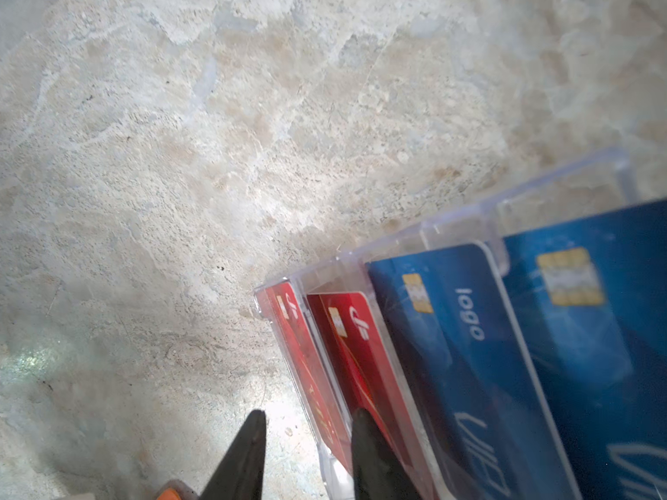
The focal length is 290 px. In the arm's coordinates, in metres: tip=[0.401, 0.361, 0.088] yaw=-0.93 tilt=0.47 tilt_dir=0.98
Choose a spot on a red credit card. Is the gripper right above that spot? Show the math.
Red credit card: pixel (322, 396)
Spot straight below the gripper: (313, 380)
Error right in the image: about 0.003 m
Error up in the image: about -0.007 m
Image right, in the arm's axes = (cos(yaw), sin(yaw)) = (cos(-0.93), sin(-0.93)) = (0.598, -0.802)
Image up, in the arm's axes = (-sin(yaw), cos(yaw)) = (0.802, 0.598)
Move = error right * image right + error up * image up = 0.003 * (0.598, -0.802) + (-0.007) * (0.802, 0.598) = (-0.004, -0.007) m
Goal = tip + move = (0.401, 0.361) + (-0.004, -0.007) = (0.397, 0.354) m
Distance to move = sqrt((-0.004)^2 + (-0.007)^2) = 0.008 m
Lined up (within 0.02 m)? 0.008 < 0.02, so yes
